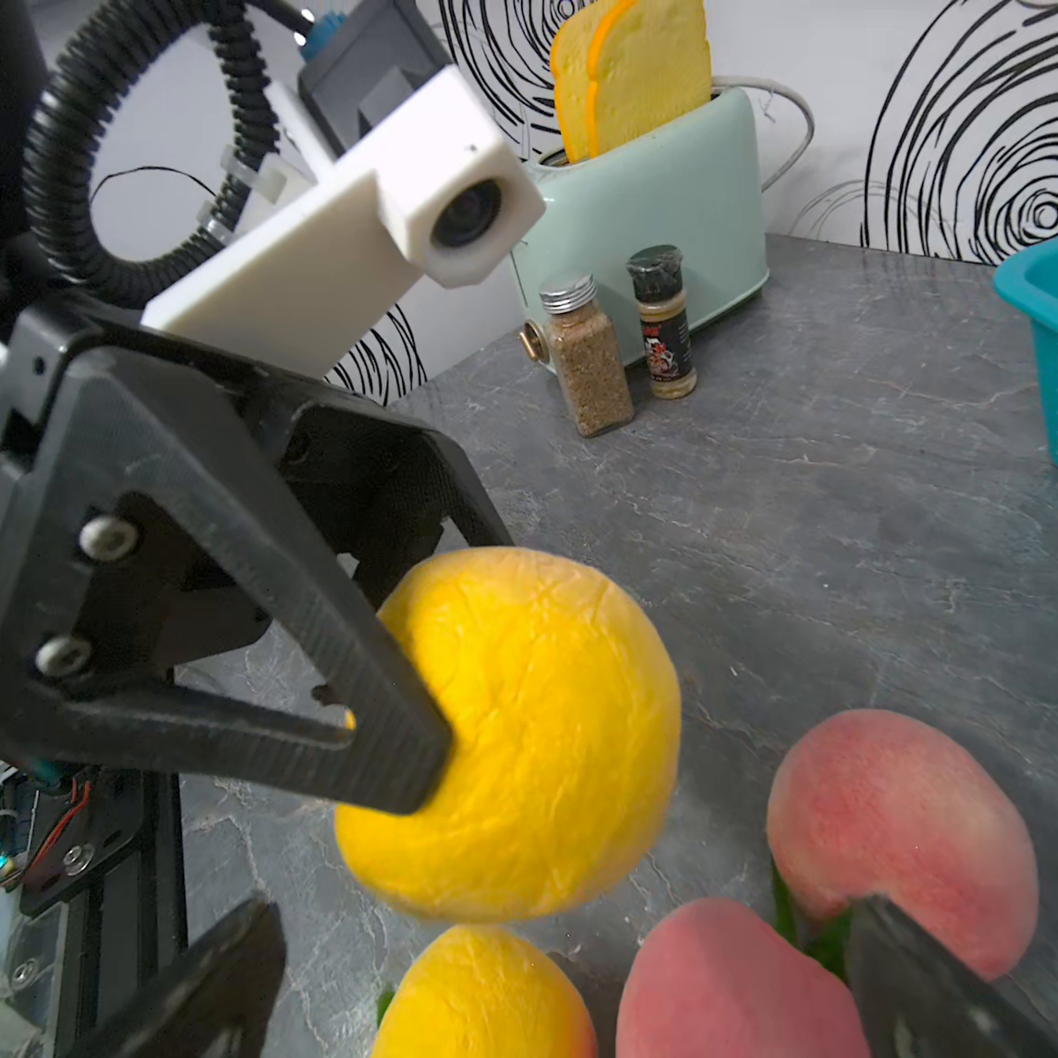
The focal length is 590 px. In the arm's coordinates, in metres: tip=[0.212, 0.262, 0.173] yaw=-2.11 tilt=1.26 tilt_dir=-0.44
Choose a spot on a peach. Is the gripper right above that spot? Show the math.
Peach: pixel (892, 817)
Spot straight below the gripper: (569, 863)
Error right in the image: about 0.068 m
Error up in the image: about 0.036 m
Image right, in the arm's axes = (cos(yaw), sin(yaw)) = (cos(-2.11), sin(-2.11)) = (-0.513, -0.858)
Image up, in the arm's axes = (-sin(yaw), cos(yaw)) = (0.858, -0.513)
Move = error right * image right + error up * image up = 0.068 * (-0.513, -0.858) + 0.036 * (0.858, -0.513) = (-0.004, -0.077) m
New position = tip + move = (0.212, 0.262) + (-0.004, -0.077) = (0.208, 0.185) m
Length of the move = sqrt((-0.004)^2 + (-0.077)^2) = 0.077 m
Lined up (within 0.02 m)? 0.077 >= 0.02, so no
